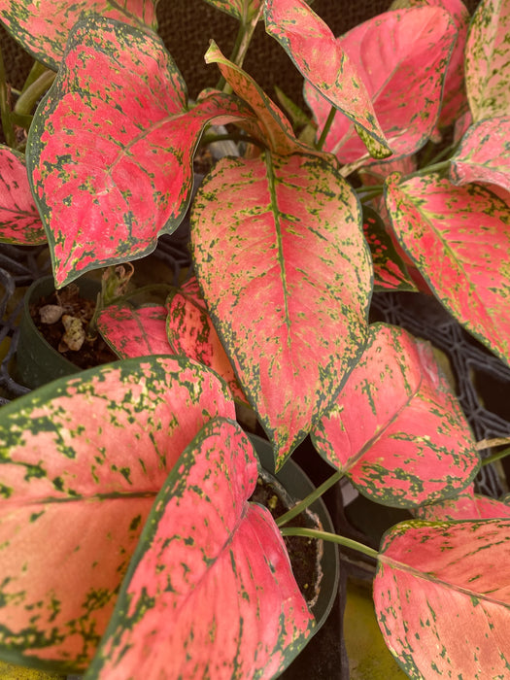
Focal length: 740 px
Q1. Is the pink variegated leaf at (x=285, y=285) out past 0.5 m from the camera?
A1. No.

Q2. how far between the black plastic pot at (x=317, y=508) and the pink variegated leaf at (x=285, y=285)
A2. About 13.1 cm.

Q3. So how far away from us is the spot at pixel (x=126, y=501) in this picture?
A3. About 23.5 cm.

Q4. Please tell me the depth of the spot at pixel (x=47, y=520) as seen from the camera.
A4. About 21.9 cm.

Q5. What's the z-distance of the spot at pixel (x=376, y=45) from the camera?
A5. About 38.7 cm.

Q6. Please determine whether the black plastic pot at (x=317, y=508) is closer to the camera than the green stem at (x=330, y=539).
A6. No.

